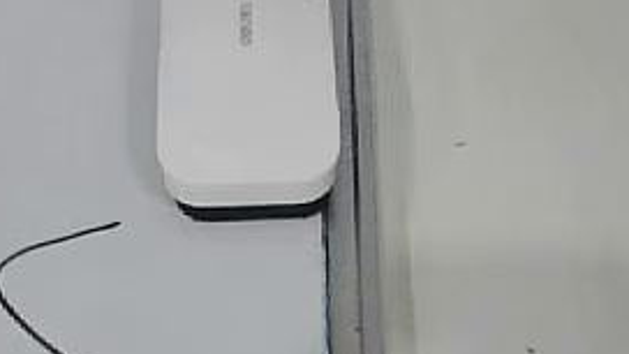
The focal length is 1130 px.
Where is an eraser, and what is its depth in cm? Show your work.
Location: (248, 70)
Endpoints: (158, 73), (334, 64)
Apparent size = sqrt((334 - 158)^2 + (73 - 64)^2) = 176 px
Real size ≈ 6.1 cm
Distance from the camera = focal length * real size / apparent size = 1130 * 6.1 / 176 = 39.2 cm
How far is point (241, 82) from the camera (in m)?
0.39
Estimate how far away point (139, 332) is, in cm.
36.4
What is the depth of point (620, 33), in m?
0.46
